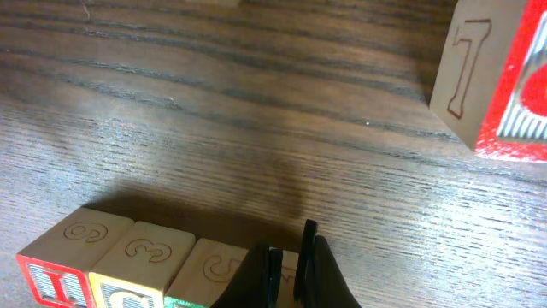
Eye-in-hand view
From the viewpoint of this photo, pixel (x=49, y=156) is 12cm away.
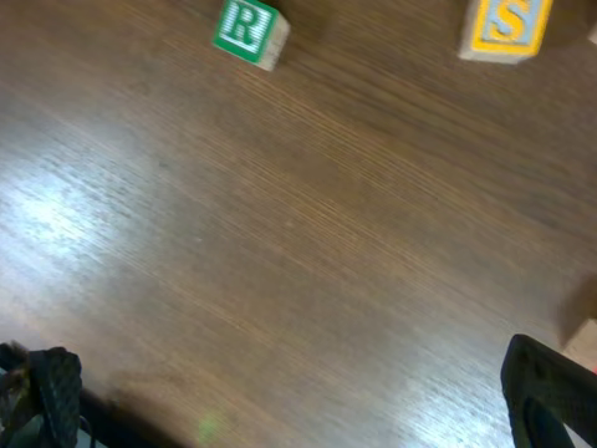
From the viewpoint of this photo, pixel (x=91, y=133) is 29cm away.
